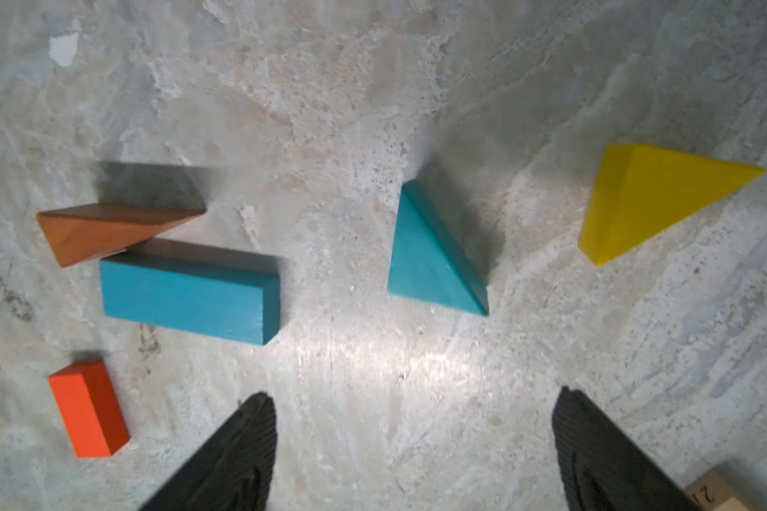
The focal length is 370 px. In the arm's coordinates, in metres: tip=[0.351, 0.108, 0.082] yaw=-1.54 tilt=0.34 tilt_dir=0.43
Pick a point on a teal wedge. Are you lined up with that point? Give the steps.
Teal wedge: at (435, 258)
Where the gripper would land: (433, 320)
Error right in the image ≈ 0.002 m
Error up in the image ≈ 0.032 m
Image right, in the arm's axes = (cos(yaw), sin(yaw)) = (cos(-1.54), sin(-1.54)) = (0.031, -1.000)
Image up, in the arm's axes = (-sin(yaw), cos(yaw)) = (1.000, 0.031)
Move = error right × image right + error up × image up = 0.002 × (0.031, -1.000) + 0.032 × (1.000, 0.031) = (0.032, -0.001) m
Target = tip + move = (0.351, 0.108) + (0.032, -0.001) = (0.383, 0.107) m
Distance to move = √(0.032² + (-0.001)²) = 0.032 m
Lined up (within 0.02 m)? 0.032 ≥ 0.02, so no
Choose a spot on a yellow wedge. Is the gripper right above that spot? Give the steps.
Yellow wedge: at (654, 195)
Where the gripper would land: (433, 320)
Error right in the image ≈ 0.074 m
Error up in the image ≈ 0.057 m
Image right, in the arm's axes = (cos(yaw), sin(yaw)) = (cos(-1.54), sin(-1.54)) = (0.031, -1.000)
Image up, in the arm's axes = (-sin(yaw), cos(yaw)) = (1.000, 0.031)
Move = error right × image right + error up × image up = 0.074 × (0.031, -1.000) + 0.057 × (1.000, 0.031) = (0.059, -0.072) m
Target = tip + move = (0.351, 0.108) + (0.059, -0.072) = (0.410, 0.036) m
Distance to move = √(0.059² + (-0.072)²) = 0.093 m
Lined up (within 0.02 m)? 0.093 ≥ 0.02, so no
